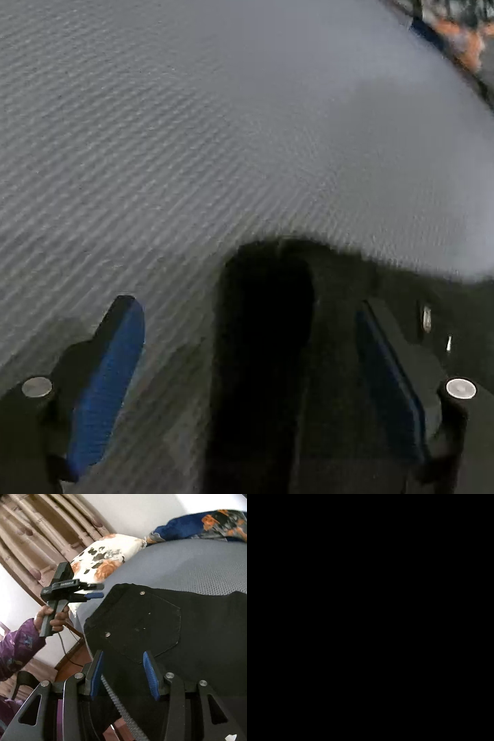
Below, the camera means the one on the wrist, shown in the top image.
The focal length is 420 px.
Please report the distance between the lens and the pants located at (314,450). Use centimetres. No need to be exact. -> Approximately 13 centimetres
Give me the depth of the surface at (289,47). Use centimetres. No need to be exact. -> Approximately 27 centimetres
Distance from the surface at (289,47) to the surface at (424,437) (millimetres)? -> Approximately 269 millimetres
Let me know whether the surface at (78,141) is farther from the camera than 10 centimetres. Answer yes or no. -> Yes
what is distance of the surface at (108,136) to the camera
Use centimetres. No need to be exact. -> Approximately 17 centimetres
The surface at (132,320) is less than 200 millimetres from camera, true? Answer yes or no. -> Yes
